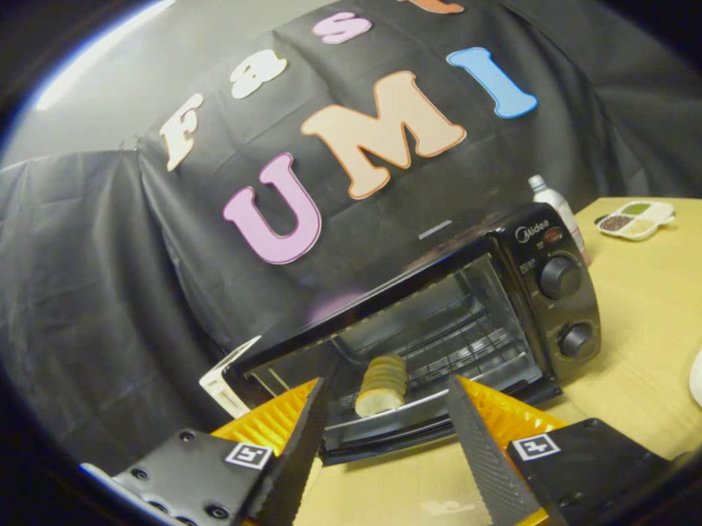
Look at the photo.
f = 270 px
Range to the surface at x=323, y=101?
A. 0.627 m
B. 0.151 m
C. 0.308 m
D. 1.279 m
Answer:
A.
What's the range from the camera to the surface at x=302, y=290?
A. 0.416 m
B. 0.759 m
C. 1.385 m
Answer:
B.
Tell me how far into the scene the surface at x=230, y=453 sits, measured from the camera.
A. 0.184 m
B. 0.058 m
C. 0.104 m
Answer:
B.
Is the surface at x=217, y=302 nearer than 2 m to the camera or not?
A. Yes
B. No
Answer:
A.
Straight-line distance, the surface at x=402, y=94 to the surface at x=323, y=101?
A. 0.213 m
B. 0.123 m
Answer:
A.
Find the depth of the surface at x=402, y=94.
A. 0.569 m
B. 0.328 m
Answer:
A.
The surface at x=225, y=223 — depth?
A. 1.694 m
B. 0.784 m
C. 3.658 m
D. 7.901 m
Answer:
B.
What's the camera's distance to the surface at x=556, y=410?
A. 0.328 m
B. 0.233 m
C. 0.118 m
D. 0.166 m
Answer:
D.
